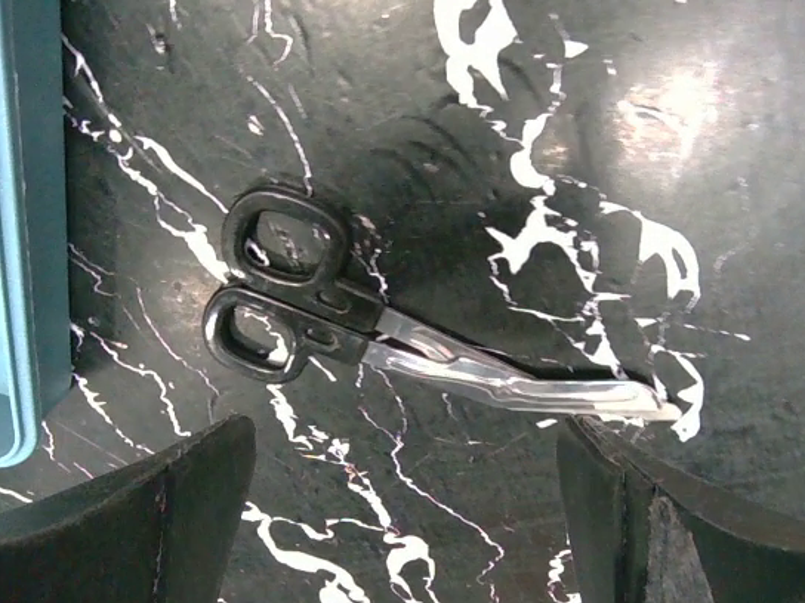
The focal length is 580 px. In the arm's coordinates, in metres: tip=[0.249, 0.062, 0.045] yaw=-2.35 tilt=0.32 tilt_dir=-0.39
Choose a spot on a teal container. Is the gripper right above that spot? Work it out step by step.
Teal container: pixel (6, 222)
Going straight down, the gripper lands at: (419, 357)
Offset right in the image ≈ -0.092 m
Offset up in the image ≈ 0.047 m
Image right, in the arm's axes = (cos(yaw), sin(yaw)) = (cos(-2.35), sin(-2.35)) = (-0.703, -0.711)
Image up, in the arm's axes = (-sin(yaw), cos(yaw)) = (0.711, -0.703)
Move = offset right * image right + offset up * image up = -0.092 * (-0.703, -0.711) + 0.047 * (0.711, -0.703) = (0.098, 0.032) m
Goal = tip + move = (0.249, 0.062) + (0.098, 0.032) = (0.347, 0.094) m
Distance to move = sqrt(0.098^2 + 0.032^2) = 0.103 m
Lined up (within 0.02 m)? 0.103 >= 0.02, so no
